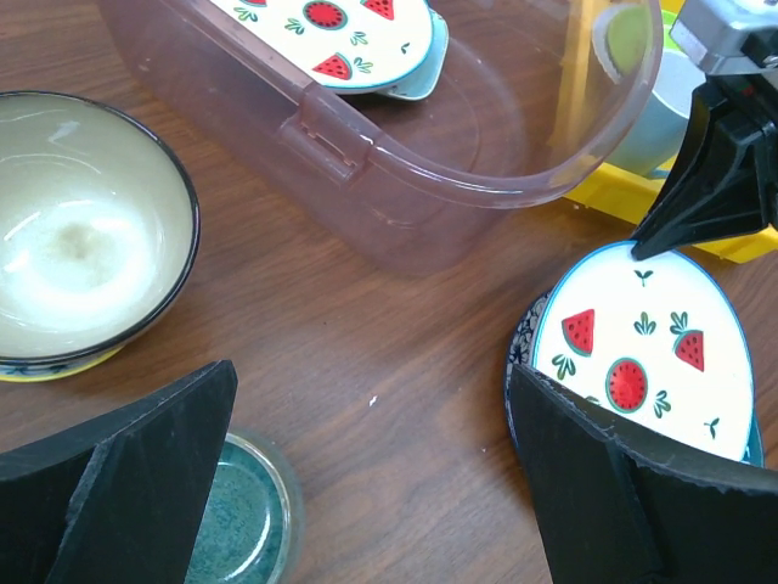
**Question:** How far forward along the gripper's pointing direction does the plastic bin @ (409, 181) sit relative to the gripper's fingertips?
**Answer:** 11.7 centimeters

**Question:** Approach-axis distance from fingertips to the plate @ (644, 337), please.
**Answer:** 13.2 centimeters

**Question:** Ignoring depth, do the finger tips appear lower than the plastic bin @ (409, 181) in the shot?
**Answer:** yes

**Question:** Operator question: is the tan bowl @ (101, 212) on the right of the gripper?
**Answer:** no

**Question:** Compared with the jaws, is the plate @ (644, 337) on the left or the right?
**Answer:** right

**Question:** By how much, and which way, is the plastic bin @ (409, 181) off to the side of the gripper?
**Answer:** right by 1.5 centimeters

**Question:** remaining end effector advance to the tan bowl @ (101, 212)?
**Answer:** 12.5 centimeters

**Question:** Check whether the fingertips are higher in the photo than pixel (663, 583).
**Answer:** yes

